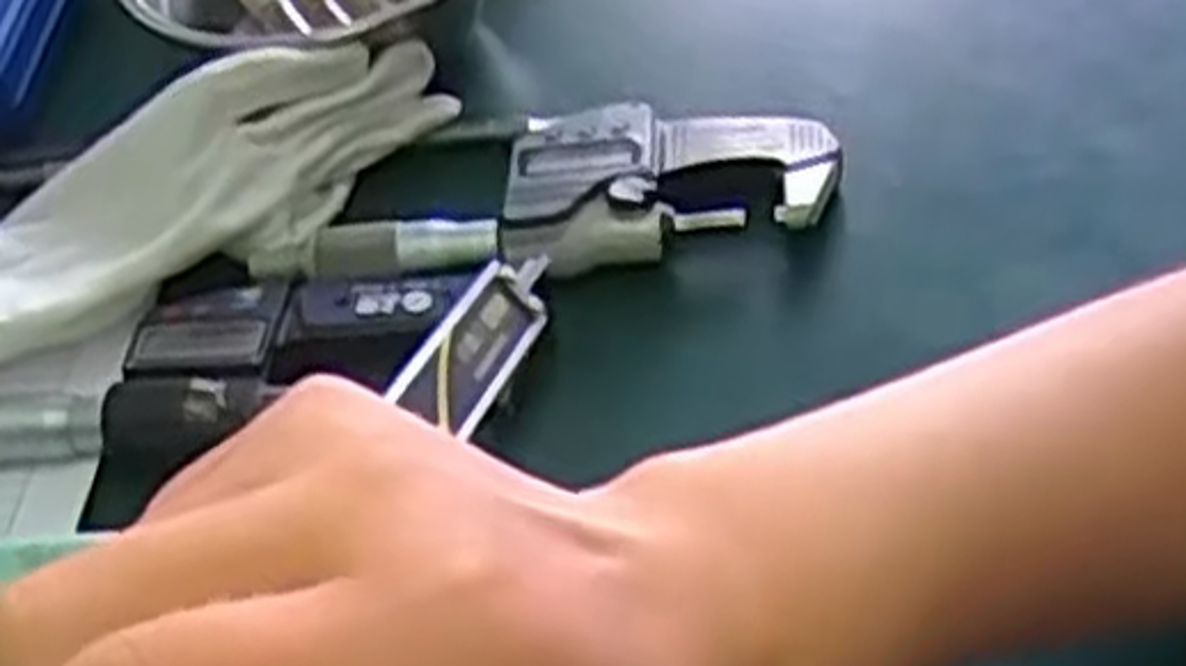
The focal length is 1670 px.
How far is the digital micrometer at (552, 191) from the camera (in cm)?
46.1
